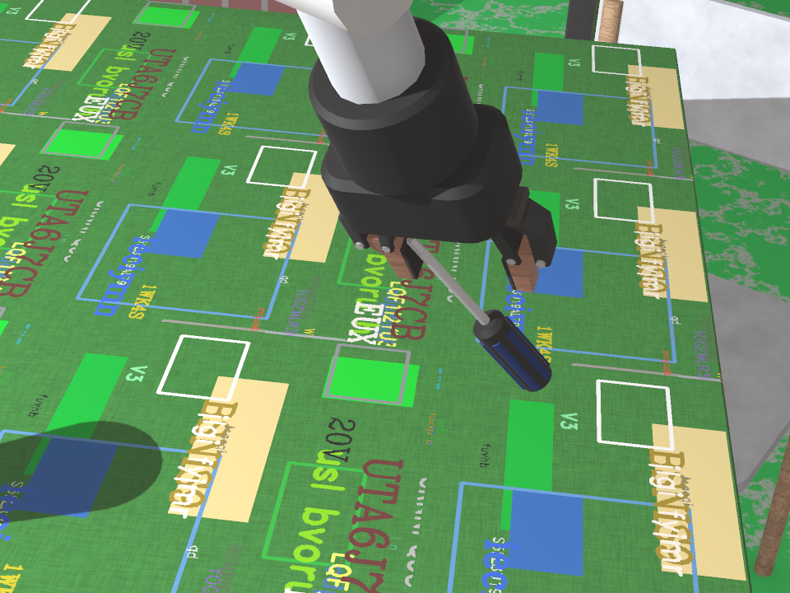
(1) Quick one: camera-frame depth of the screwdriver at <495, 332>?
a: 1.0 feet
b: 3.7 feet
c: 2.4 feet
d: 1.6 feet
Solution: c: 2.4 feet
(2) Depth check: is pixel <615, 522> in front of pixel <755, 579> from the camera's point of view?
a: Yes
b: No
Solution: a: Yes
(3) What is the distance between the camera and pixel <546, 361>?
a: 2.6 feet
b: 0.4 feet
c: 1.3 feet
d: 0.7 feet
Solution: a: 2.6 feet
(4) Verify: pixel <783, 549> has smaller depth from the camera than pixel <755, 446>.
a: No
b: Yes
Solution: a: No
